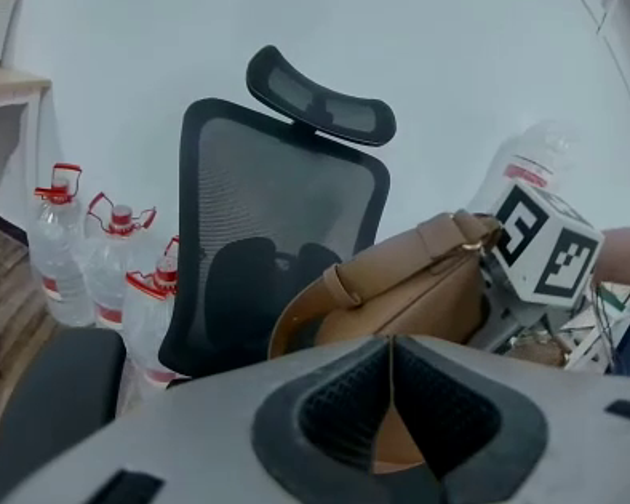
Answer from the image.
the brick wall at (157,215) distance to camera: no brick wall in this image
bag in view: true
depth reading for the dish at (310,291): not found
point (570,183) range from camera: 26.8 in
